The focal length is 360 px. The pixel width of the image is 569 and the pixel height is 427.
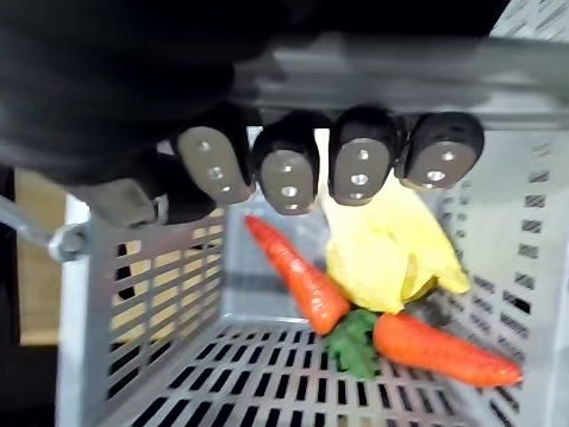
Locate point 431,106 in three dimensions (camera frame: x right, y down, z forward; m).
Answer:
(0.030, -0.022, 0.074)

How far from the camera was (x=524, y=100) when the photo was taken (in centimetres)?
6.8

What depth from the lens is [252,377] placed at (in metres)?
0.262

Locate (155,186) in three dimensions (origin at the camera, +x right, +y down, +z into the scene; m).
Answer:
(-0.032, -0.007, 0.090)

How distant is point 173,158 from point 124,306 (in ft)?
0.530

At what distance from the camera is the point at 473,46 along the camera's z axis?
6.4cm

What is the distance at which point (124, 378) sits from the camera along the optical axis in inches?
9.32

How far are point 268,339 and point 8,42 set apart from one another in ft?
0.979

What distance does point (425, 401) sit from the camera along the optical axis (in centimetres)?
24.1

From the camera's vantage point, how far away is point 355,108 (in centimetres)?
7.8

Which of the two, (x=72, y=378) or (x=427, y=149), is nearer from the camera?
(x=427, y=149)

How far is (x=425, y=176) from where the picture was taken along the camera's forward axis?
3.58 inches

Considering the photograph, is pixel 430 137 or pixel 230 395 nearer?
pixel 430 137

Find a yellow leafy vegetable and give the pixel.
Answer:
(388,250)

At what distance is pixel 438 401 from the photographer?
239 millimetres

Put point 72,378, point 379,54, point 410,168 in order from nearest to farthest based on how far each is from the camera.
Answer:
point 379,54
point 410,168
point 72,378

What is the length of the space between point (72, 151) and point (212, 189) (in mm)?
40
